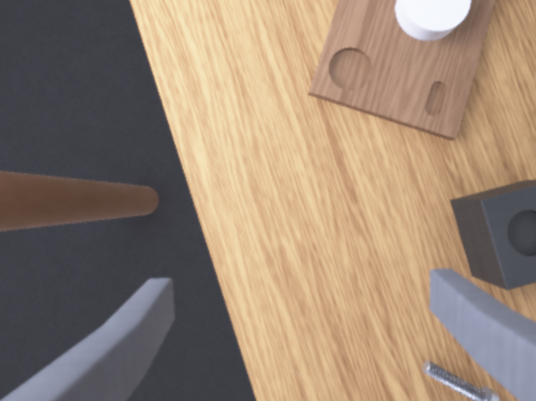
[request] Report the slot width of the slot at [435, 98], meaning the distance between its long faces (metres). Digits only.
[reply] 0.013
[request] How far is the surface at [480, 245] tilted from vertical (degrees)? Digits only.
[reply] 0
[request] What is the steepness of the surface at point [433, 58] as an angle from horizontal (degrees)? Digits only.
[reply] 0
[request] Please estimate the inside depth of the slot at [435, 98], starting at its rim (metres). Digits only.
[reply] 0.004
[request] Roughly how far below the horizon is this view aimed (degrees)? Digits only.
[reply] 88
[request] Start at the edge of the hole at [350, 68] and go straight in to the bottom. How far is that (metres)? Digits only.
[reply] 0.006
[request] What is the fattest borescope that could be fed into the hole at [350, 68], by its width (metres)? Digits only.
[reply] 0.035
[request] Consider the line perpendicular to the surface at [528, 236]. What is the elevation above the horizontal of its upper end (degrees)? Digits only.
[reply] 90
